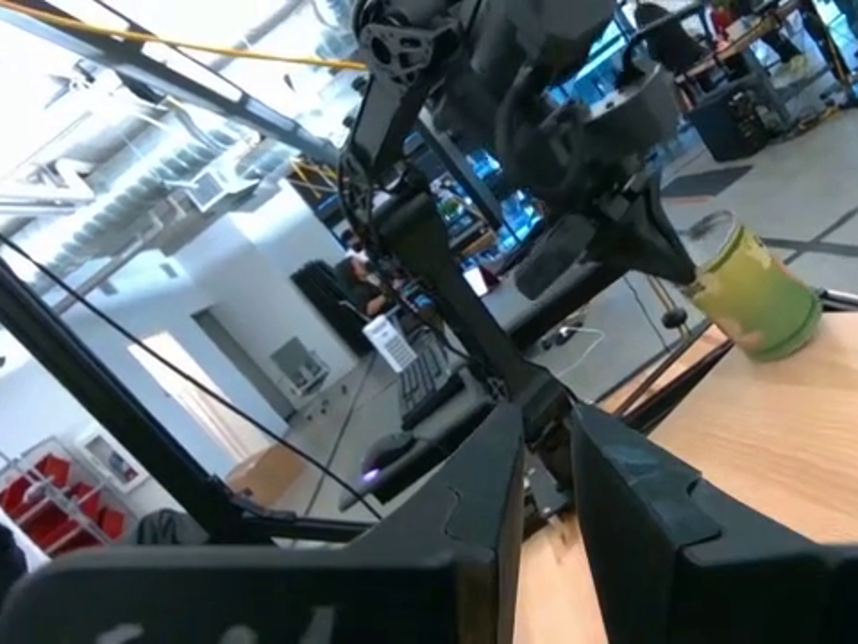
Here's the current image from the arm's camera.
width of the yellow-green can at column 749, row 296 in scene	62 millimeters.
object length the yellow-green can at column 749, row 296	122 millimeters.
